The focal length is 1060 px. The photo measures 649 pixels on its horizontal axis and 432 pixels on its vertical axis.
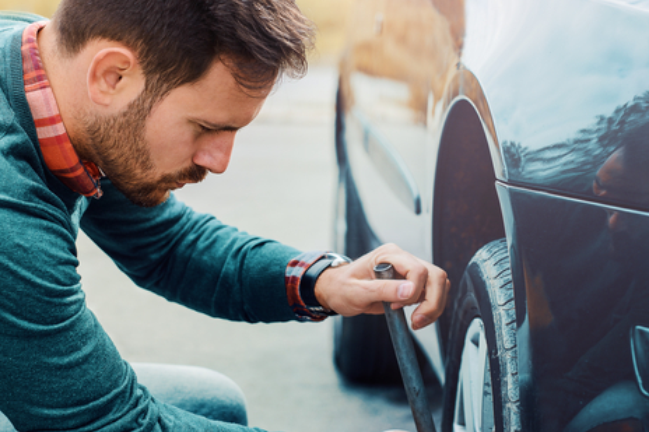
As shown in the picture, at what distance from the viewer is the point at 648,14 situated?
120 centimetres

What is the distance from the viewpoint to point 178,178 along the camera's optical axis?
1629mm

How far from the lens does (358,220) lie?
9.99 feet

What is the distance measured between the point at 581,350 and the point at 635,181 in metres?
0.20

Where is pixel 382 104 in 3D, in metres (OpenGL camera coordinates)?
(0.14, 0.28, -2.63)

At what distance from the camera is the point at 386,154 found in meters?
2.51

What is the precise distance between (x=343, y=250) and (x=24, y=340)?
7.00 ft

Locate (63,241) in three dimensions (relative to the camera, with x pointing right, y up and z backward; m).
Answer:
(-0.36, -0.03, -1.48)

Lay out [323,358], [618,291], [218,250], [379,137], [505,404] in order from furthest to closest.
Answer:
[323,358], [379,137], [218,250], [505,404], [618,291]

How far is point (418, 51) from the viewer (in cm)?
218

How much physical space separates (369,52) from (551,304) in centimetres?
181

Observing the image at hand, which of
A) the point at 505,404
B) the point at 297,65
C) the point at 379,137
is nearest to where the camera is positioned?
the point at 505,404

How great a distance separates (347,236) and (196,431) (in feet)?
5.54

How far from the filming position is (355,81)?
319cm

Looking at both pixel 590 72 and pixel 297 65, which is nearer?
pixel 590 72

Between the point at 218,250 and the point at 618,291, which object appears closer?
the point at 618,291

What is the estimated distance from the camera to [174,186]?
1.66 meters

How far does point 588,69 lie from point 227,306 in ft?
3.26

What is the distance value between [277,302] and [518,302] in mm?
766

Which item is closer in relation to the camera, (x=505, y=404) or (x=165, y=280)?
(x=505, y=404)

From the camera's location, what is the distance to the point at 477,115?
62.4 inches

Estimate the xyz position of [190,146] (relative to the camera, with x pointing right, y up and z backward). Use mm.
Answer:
(-196, 103, -1578)

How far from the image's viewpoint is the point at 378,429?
2.91 meters
